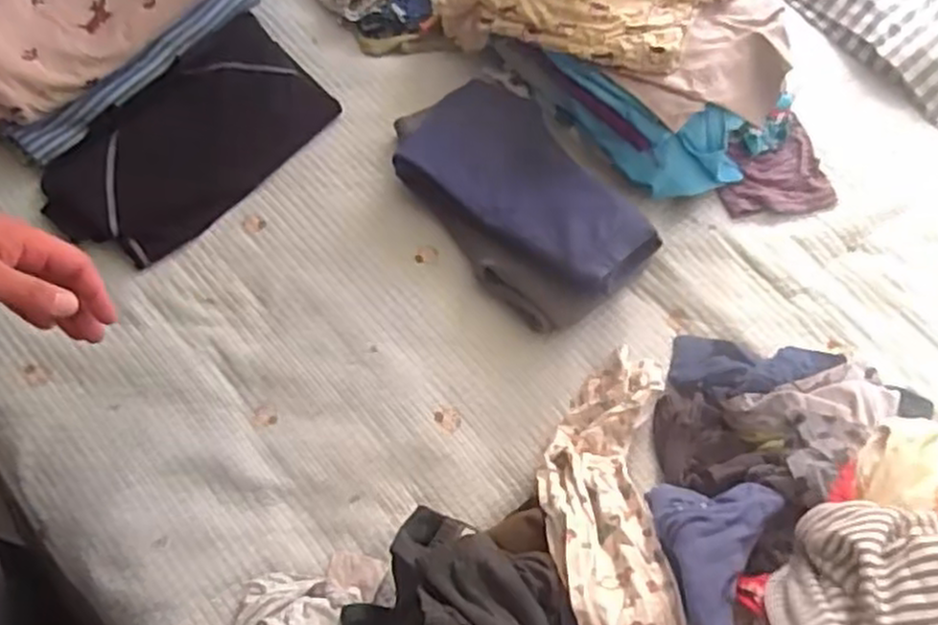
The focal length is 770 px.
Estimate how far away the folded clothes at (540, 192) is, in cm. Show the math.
Edges: (424, 109), (608, 299)
Real span ≈ 35.1 cm
Span in pixels = √((608 - 424)² + (299 - 109)²) = 264 px
Depth = focal length · real span / span in pixels = 770 · 35.1 / 264 = 102.4 cm
